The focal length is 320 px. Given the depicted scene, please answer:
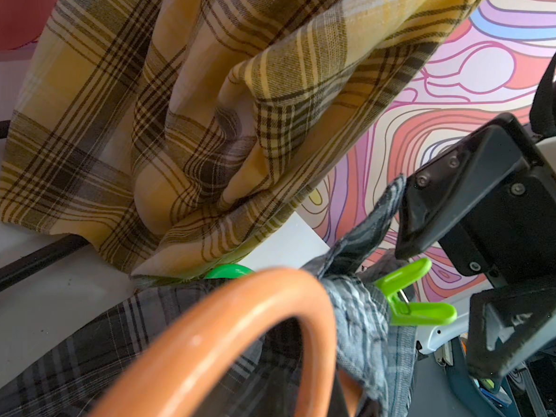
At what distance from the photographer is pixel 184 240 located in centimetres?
31.3

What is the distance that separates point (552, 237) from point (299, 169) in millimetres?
150

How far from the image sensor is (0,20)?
1.549ft

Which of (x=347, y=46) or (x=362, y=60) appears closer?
(x=347, y=46)

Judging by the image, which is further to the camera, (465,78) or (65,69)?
(465,78)

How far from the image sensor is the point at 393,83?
19.0 centimetres

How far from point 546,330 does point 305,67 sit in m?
0.165

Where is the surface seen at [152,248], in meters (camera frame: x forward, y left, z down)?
(0.403, 0.158, 0.048)

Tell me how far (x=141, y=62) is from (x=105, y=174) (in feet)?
0.439

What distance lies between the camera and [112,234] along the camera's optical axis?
1.288 ft

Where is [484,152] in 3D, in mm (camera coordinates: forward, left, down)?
(161, -107, -27)

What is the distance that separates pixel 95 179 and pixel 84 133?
54mm

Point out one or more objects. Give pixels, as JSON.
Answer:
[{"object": "orange hanger", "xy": [192, 340]}]

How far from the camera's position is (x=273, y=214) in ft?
0.827

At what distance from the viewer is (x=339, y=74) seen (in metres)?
0.181

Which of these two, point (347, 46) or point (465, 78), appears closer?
point (347, 46)

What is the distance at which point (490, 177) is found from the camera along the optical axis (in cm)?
15.4

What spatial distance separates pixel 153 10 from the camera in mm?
264
